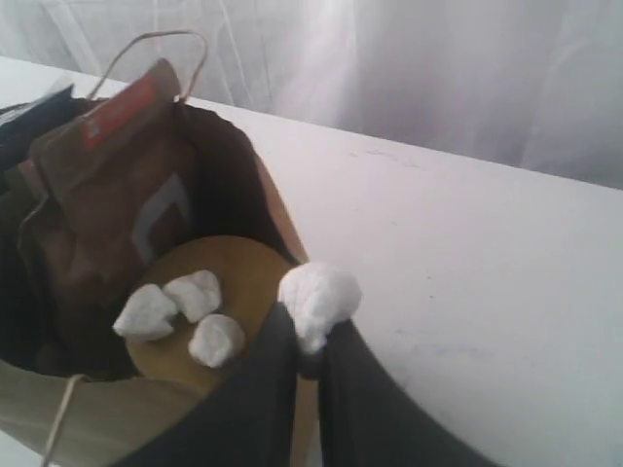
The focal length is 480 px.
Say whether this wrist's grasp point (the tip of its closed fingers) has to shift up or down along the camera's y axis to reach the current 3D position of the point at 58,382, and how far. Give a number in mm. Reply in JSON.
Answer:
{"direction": "down", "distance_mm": 37}

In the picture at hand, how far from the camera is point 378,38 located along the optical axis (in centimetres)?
62.6

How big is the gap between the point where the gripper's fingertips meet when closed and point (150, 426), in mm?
117

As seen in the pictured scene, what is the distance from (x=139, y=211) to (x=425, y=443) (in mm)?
232

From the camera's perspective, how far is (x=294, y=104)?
2.595ft

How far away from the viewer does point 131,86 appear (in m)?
0.246

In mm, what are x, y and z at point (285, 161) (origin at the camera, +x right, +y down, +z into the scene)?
(-32, -67, 630)

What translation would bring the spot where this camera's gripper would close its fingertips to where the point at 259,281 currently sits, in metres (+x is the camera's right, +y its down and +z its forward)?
(-0.027, 0.005, 0.138)

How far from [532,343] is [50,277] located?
41.3 centimetres

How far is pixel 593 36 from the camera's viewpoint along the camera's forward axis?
0.533m

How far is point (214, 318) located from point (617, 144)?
0.603m

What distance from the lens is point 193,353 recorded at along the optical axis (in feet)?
0.735

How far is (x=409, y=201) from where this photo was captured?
0.572m

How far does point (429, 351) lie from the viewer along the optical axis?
0.462 meters

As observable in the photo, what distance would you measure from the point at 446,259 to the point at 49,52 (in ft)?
2.966

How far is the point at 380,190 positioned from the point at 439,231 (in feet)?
0.292

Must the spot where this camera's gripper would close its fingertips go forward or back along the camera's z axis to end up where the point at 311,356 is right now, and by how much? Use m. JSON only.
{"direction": "back", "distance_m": 0.023}

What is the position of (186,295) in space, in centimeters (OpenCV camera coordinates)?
(-6.2, 4.1, 24.0)

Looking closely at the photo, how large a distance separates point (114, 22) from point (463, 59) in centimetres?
60.4

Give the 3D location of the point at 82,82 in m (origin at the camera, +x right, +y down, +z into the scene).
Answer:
(-0.367, -0.210, 0.780)

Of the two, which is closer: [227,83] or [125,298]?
[125,298]

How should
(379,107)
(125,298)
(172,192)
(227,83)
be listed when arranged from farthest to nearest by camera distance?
(227,83)
(379,107)
(172,192)
(125,298)

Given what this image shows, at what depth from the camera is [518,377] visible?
44.1cm

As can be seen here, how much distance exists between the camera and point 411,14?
587 millimetres

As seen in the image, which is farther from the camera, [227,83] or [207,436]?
[227,83]

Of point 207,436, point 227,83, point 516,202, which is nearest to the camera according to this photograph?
point 207,436

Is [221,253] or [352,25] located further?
[352,25]
